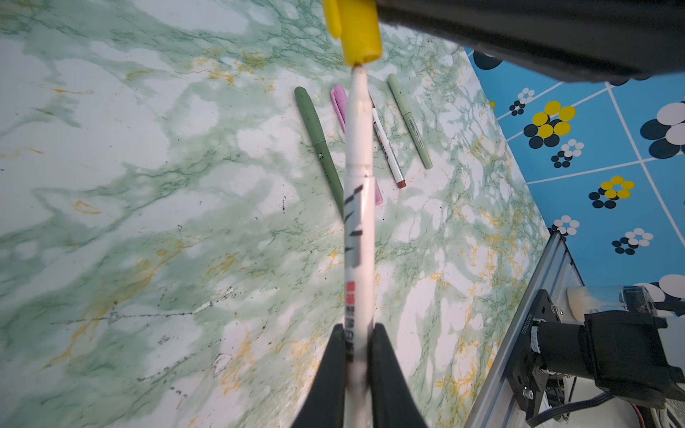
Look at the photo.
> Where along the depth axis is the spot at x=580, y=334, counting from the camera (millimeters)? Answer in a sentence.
The depth of the spot at x=580, y=334 is 327 millimeters.
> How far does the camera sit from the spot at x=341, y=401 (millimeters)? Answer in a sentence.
The spot at x=341, y=401 lies at roughly 64 millimeters from the camera.
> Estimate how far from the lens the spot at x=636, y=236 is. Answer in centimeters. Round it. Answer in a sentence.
Measured from the camera, the spot at x=636, y=236 is 49 centimeters away.
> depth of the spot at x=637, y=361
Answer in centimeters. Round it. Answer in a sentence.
From the lens, the spot at x=637, y=361 is about 27 centimeters away.
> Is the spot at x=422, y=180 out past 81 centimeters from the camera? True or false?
False
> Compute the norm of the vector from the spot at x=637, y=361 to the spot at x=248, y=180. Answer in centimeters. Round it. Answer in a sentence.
A string stretched from the spot at x=637, y=361 to the spot at x=248, y=180 would measure 45 centimeters.
